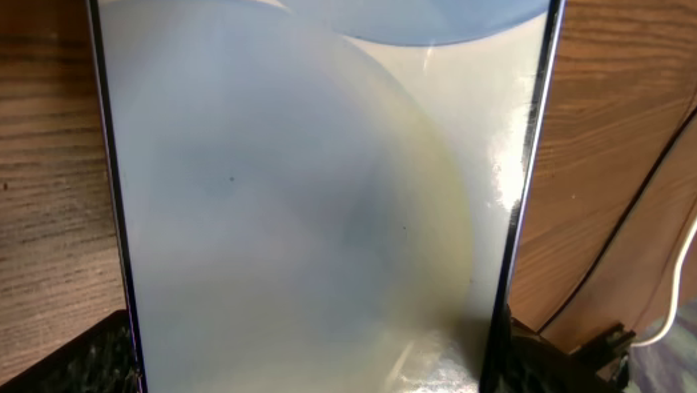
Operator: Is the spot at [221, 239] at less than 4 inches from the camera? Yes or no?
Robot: yes
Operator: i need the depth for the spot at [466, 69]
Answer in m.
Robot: 0.070 metres
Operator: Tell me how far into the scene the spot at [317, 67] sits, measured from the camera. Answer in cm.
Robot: 6.8 centimetres
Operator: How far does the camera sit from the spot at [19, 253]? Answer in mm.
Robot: 129 millimetres
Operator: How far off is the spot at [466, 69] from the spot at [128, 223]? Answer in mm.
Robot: 64 millimetres
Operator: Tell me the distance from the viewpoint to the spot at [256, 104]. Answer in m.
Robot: 0.069 metres
